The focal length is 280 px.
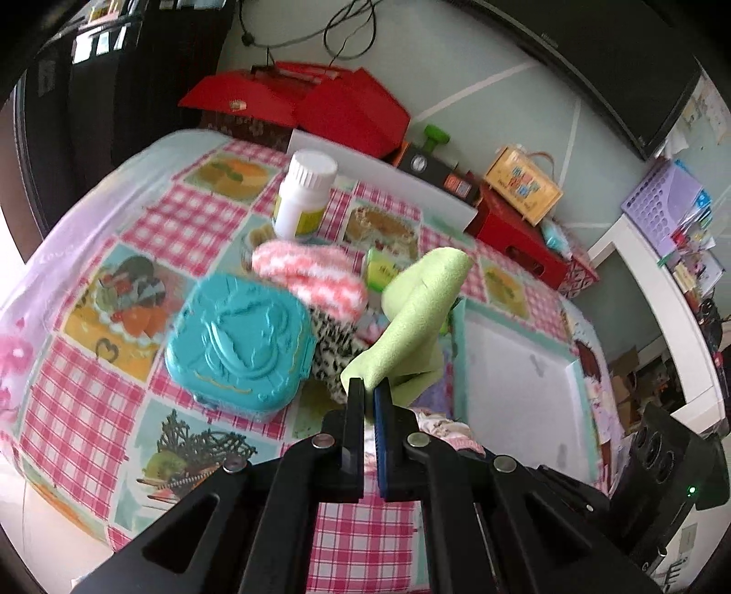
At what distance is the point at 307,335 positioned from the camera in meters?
0.17

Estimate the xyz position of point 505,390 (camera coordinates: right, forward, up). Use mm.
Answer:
(181, 318, -98)

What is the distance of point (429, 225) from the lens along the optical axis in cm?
46.1

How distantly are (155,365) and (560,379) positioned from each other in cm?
55.6

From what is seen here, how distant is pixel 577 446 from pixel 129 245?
673mm

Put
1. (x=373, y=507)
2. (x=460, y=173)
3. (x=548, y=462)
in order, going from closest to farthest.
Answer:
(x=373, y=507) < (x=548, y=462) < (x=460, y=173)

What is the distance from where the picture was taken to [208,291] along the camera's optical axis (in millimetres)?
153

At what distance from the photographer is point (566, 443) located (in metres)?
0.31

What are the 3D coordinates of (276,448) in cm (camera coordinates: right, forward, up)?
(-6.9, 19.5, -10.5)

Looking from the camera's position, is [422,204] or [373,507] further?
[422,204]

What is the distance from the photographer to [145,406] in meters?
0.16

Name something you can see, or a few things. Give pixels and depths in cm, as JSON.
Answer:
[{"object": "light green folded cloth", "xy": [421, 311], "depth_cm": 10.5}, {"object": "white shallow tray", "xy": [516, 360], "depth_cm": 36.0}]

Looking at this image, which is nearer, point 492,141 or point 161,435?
point 161,435

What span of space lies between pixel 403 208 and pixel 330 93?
259 mm

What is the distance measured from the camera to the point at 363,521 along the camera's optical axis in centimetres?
18.1

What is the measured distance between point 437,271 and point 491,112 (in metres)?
0.79

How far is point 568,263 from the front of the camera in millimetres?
677

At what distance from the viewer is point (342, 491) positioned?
0.06m
